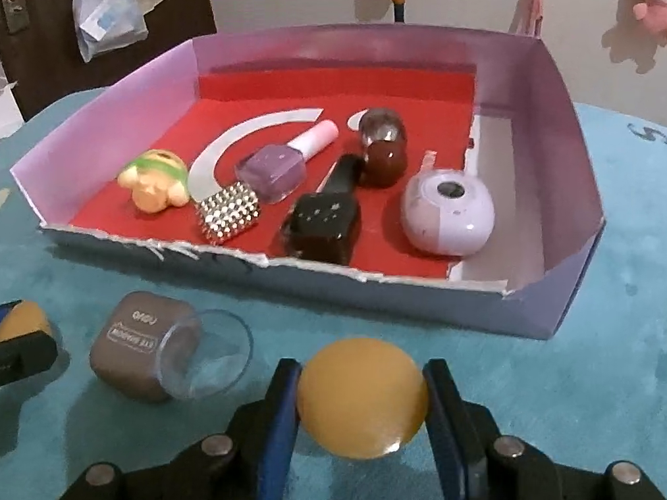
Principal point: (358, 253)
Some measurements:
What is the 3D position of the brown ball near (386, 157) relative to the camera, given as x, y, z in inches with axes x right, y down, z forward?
(0.6, -2.5, 8.7)
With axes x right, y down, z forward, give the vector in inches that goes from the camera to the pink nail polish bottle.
(-2.0, -2.3, 8.9)
